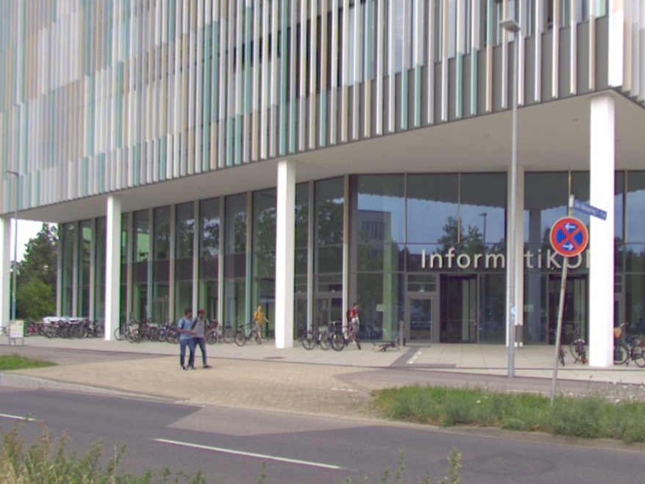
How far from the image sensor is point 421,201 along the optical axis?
136 ft

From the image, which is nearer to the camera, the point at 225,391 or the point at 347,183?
the point at 225,391

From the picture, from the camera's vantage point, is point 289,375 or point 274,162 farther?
point 274,162

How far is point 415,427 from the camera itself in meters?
11.0

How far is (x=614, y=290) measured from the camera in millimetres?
21589

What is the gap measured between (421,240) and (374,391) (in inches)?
775

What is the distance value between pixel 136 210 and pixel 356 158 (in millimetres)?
20486

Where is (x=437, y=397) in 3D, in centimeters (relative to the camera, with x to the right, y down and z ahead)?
(182, 239, 1128)

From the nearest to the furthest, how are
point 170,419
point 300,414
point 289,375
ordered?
point 170,419 → point 300,414 → point 289,375

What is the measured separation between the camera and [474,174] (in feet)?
111

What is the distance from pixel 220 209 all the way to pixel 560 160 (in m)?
19.2

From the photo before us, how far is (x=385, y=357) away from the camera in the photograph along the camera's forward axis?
25562mm

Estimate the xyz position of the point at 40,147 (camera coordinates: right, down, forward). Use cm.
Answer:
(-1758, -565, 4780)

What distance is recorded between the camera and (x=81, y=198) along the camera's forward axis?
1721 inches

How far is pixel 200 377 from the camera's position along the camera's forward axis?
19.7 m

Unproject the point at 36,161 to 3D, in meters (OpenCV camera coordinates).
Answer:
(-18.00, -4.83, 48.16)

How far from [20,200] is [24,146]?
3.39m

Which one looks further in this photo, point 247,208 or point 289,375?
point 247,208

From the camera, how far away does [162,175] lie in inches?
1488

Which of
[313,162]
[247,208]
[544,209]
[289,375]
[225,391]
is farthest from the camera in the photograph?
[544,209]

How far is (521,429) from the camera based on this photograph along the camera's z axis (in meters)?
9.99

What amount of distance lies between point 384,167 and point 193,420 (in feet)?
74.2

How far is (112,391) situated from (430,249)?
19780 mm
